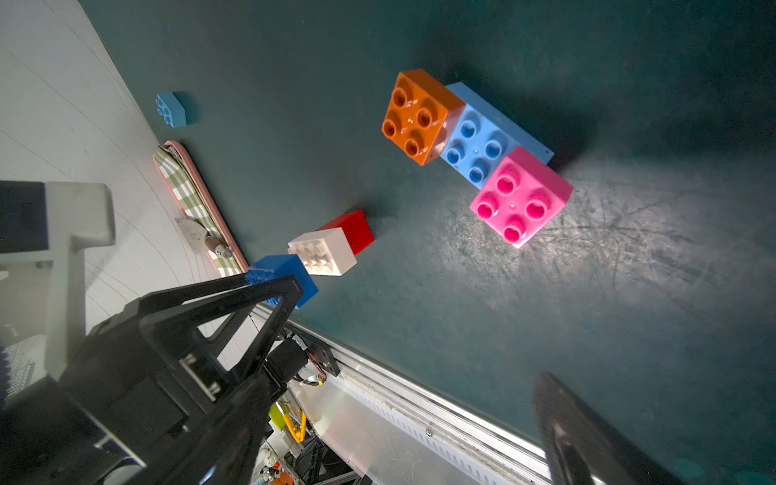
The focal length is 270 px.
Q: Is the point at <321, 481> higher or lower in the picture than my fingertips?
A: Lower
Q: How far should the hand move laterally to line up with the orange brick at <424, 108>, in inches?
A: Right: 0.6 in
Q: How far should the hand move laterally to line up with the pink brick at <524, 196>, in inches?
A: Right: 2.3 in
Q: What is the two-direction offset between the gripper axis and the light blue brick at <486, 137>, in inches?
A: Right: 1.9 in / up: 2.7 in
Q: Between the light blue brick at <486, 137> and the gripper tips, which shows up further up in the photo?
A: The light blue brick at <486, 137>
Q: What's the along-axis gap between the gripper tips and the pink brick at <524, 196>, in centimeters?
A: Approximately 5.7 cm
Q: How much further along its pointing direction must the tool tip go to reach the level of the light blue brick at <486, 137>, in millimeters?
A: Approximately 86 mm
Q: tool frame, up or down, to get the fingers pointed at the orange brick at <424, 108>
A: Up
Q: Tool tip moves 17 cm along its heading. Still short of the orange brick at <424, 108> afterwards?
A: No
